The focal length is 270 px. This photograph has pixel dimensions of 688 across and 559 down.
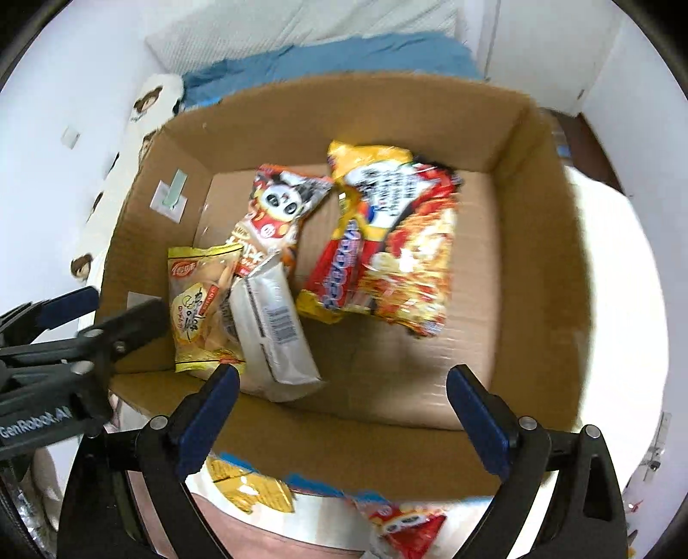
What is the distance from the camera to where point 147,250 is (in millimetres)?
208

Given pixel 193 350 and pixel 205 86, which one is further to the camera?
pixel 205 86

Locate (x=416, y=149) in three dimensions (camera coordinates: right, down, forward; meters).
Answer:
(0.066, -0.125, 0.208)

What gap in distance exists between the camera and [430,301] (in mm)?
180

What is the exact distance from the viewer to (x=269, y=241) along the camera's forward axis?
222 millimetres

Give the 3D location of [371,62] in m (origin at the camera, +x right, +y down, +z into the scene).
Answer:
(0.108, -0.848, 0.718)

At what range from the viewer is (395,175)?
0.659 ft

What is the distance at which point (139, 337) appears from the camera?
0.296 ft

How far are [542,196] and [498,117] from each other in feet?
0.242

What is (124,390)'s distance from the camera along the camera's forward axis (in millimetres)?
141

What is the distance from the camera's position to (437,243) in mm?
181

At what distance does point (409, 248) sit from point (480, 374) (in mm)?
120

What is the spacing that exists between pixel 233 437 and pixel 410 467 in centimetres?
10.6

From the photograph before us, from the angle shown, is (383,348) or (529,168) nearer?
(529,168)

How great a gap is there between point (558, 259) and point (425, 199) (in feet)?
0.356

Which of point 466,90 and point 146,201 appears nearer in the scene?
point 466,90

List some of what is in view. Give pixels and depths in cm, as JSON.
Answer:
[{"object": "box", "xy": [538, 258], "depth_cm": 13.8}, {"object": "yellow wrapper", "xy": [250, 486], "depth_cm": 21.1}]

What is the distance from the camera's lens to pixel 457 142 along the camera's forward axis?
18.7 cm
